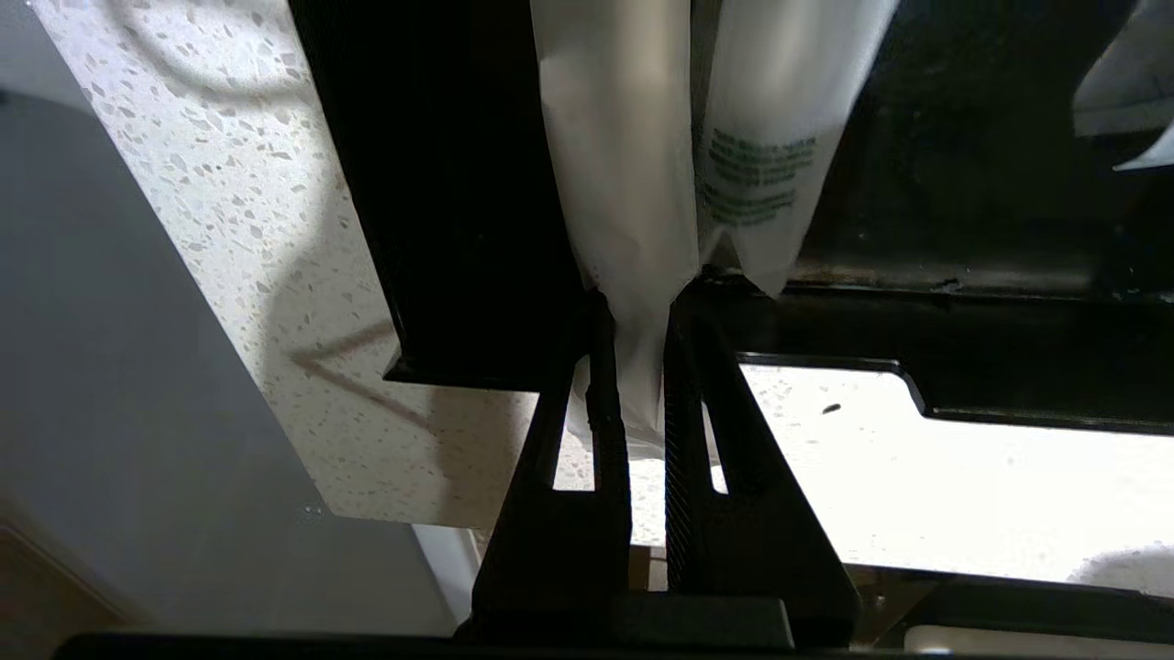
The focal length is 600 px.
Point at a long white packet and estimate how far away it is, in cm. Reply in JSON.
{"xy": [796, 47], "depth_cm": 10.4}
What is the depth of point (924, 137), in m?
0.142
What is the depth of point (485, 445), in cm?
25.8
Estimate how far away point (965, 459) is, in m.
0.227
